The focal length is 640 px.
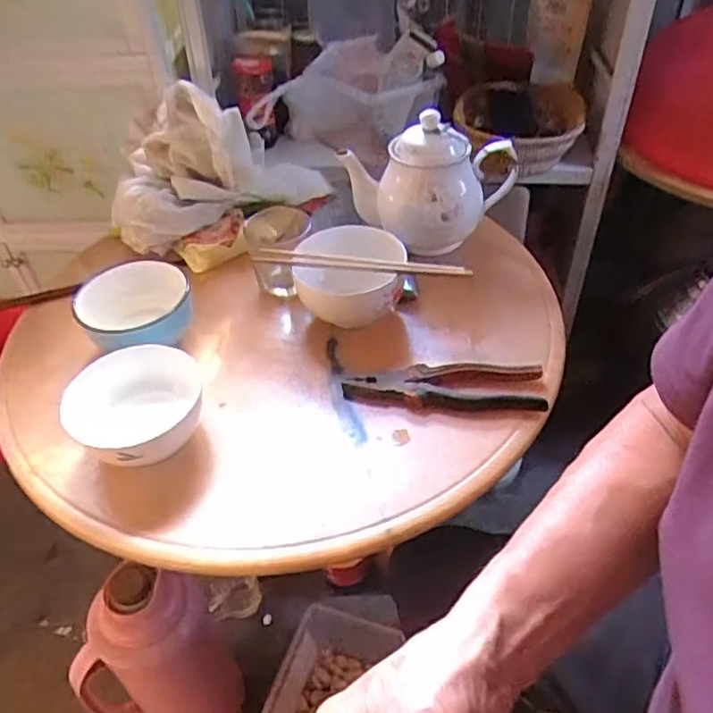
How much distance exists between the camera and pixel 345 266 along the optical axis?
26.24 inches

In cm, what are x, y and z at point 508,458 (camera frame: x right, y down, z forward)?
(13.8, 9.3, 58.1)

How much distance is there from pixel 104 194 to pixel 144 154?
0.958 ft

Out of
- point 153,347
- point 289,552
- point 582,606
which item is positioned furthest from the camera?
point 153,347

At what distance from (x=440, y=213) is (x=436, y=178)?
41 millimetres

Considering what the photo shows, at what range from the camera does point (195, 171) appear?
2.494ft

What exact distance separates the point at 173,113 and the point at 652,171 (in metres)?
0.692

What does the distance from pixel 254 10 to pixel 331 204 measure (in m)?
0.336

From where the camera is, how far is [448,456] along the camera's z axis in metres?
0.579

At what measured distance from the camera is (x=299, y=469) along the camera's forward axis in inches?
23.02

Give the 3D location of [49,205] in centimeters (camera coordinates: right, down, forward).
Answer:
(-49.6, -24.5, 103.6)

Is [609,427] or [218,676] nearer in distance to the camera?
[609,427]

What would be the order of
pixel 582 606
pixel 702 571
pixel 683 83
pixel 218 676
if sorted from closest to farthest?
pixel 702 571 < pixel 582 606 < pixel 218 676 < pixel 683 83

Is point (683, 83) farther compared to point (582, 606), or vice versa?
point (683, 83)

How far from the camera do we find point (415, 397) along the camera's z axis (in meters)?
0.620

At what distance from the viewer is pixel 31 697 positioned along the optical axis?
922mm

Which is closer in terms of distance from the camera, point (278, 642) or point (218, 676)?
point (218, 676)

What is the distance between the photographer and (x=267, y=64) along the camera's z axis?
96.4 cm

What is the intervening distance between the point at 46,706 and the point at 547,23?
4.217ft

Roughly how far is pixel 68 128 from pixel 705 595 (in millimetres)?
972

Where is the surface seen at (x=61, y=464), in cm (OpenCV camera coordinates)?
(-27.3, 9.9, 59.2)

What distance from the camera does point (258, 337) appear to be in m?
0.706

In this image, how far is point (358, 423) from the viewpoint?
0.612m
